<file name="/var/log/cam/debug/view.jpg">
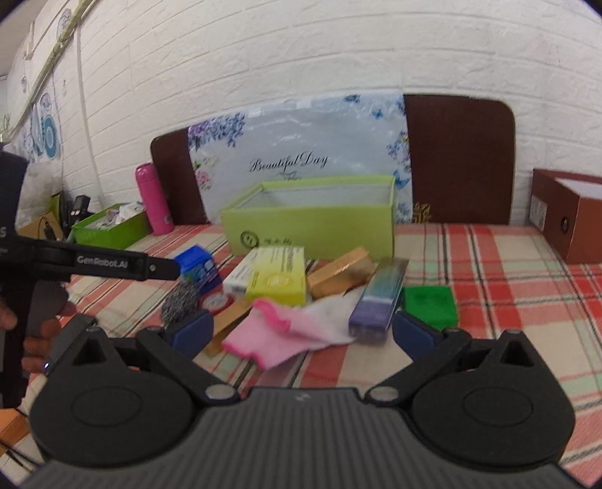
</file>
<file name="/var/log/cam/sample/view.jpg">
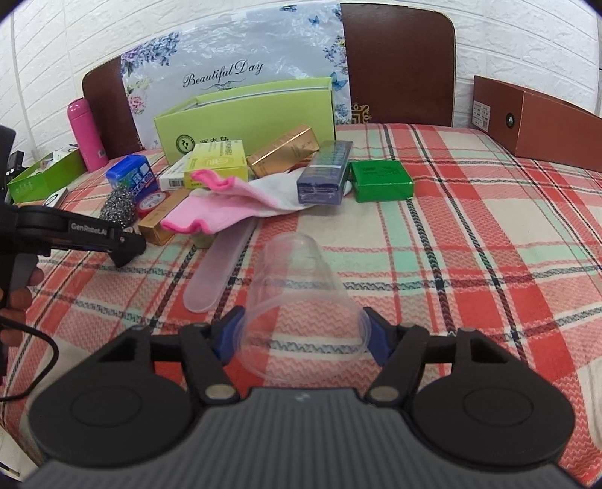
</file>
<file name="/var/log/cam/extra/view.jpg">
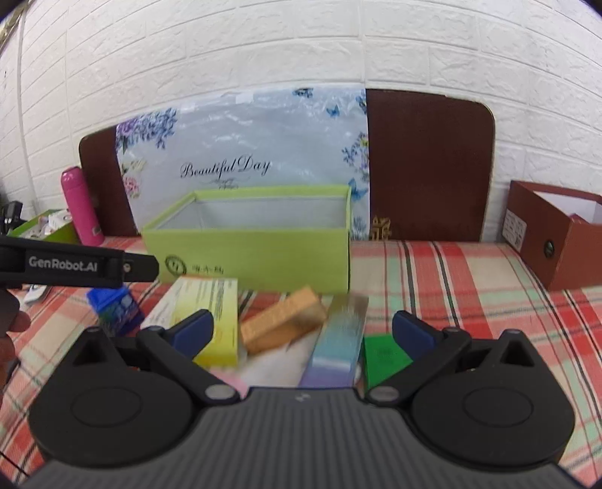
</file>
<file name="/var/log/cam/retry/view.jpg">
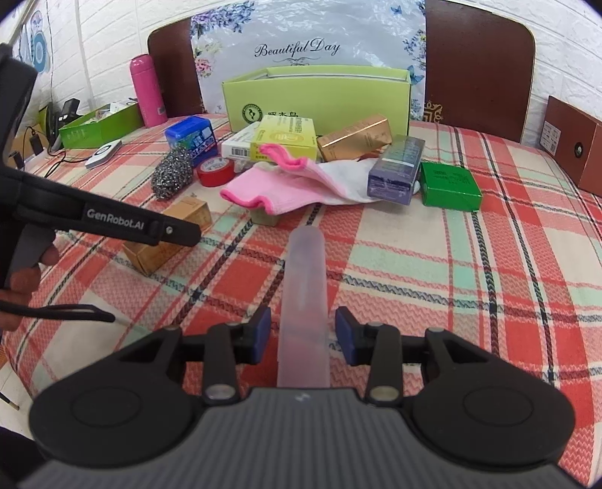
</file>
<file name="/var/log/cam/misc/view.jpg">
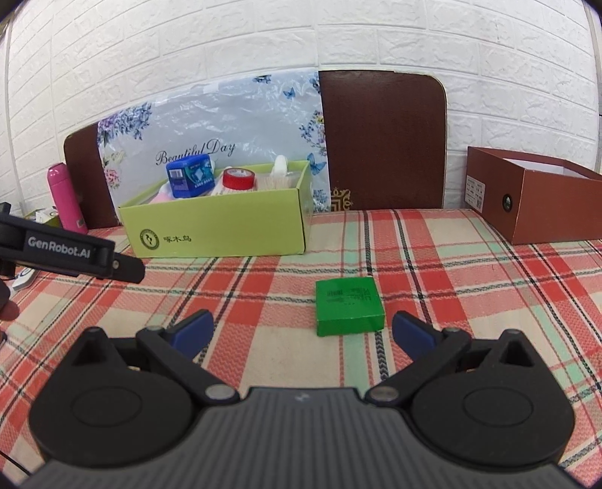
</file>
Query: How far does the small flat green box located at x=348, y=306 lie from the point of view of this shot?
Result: 0.246m
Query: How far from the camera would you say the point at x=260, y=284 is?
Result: 0.315m
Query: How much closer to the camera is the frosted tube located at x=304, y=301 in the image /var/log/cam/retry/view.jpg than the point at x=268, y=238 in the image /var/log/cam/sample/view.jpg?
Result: 0.103m
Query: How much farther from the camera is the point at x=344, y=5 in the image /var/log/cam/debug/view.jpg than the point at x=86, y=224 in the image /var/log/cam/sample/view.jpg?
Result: 0.236m
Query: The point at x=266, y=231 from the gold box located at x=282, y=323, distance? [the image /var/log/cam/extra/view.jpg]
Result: 0.107m
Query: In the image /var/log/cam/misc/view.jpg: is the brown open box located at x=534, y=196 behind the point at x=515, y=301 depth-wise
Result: yes
